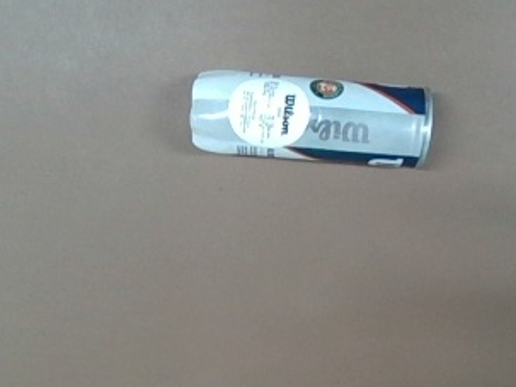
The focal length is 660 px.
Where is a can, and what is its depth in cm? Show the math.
Location: (246, 113)
Opposite edges: (191, 109), (430, 129)
Size in the image = √((430 - 191)² + (129 - 109)²) = 240 px
Real size ≈ 21.1 cm
Depth = focal length · real size / size in the image = 660 · 21.1 / 240 = 58.0 cm
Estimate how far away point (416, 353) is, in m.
0.709
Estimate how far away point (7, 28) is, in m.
0.621
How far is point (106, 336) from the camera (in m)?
0.698
